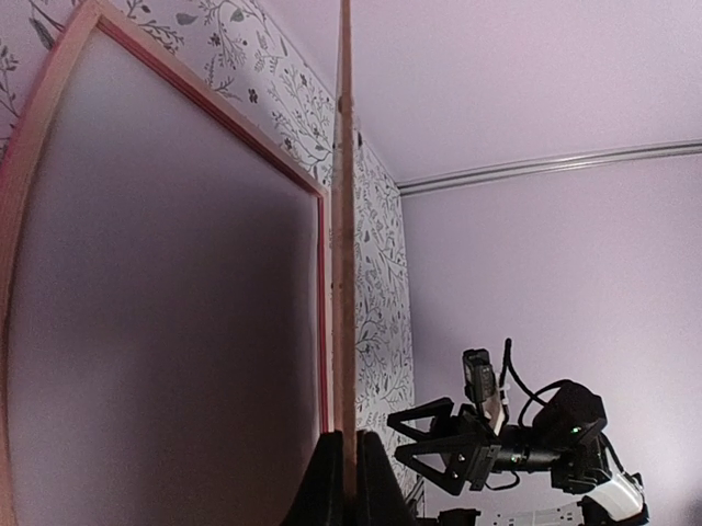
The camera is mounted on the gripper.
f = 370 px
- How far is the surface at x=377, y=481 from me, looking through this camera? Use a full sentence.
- In camera coordinates, the surface at x=377, y=481 has a depth of 6.7 centimeters.
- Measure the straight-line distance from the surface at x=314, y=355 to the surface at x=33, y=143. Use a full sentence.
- The segment joining the surface at x=314, y=355 and the surface at x=33, y=143 has a length of 32.8 centimeters.
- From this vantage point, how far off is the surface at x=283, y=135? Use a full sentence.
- From the viewpoint of this photo, the surface at x=283, y=135 is 39.2 centimeters away.
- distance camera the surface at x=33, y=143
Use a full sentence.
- The estimated depth of the surface at x=33, y=143 from the camera is 13.7 centimeters.
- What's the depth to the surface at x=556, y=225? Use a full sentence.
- Along the camera's viewing axis, the surface at x=556, y=225 is 81.0 centimeters out.
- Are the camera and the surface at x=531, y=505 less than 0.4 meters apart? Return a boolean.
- False
